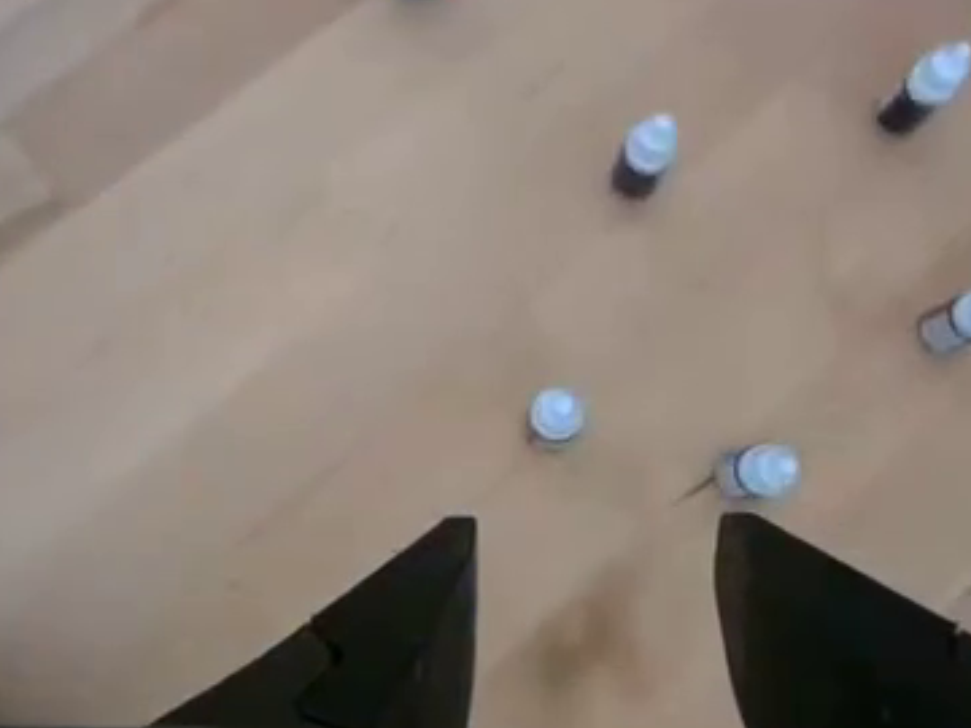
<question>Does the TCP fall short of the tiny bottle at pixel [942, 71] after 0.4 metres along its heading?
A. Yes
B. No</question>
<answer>B</answer>
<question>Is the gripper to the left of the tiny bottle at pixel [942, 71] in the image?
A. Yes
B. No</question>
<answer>A</answer>
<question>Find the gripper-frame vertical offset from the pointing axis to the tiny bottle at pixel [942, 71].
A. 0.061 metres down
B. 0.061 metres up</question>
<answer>B</answer>
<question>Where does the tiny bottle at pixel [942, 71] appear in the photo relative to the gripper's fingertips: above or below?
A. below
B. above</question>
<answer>B</answer>
